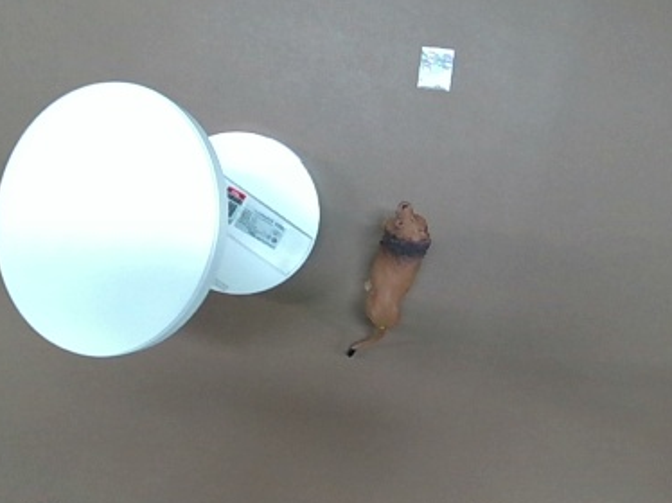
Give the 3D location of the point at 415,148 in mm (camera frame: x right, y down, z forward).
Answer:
(60, -78, 530)

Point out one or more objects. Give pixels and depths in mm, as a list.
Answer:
- lion (392, 281): 489 mm

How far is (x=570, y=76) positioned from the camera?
0.52 metres

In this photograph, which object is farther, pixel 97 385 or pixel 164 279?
pixel 97 385

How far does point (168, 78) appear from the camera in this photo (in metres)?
0.52

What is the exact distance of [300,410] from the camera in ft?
1.83

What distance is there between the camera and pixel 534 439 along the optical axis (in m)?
0.56

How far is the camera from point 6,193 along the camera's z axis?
0.985ft

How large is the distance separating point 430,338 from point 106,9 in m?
0.35

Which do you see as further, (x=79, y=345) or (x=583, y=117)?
(x=583, y=117)

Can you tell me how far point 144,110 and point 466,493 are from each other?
42.4 cm

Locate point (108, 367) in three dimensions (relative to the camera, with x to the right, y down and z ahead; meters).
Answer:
(-0.183, 0.093, 0.551)

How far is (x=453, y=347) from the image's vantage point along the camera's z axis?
551mm

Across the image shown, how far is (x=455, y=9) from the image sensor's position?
51.6 centimetres

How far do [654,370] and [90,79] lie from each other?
1.615 feet

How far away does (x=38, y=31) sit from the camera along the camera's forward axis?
51.5 centimetres

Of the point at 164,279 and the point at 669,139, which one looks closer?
the point at 164,279

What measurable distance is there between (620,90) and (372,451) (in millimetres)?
337
